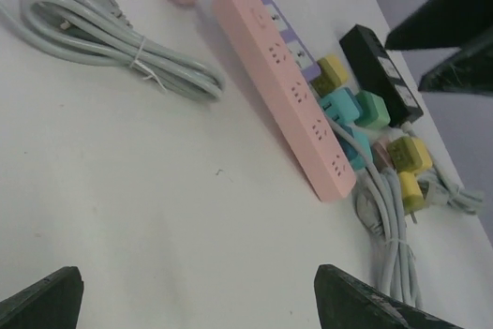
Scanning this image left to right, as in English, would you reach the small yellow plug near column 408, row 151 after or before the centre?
after

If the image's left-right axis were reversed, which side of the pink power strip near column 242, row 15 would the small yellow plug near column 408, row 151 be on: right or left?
left

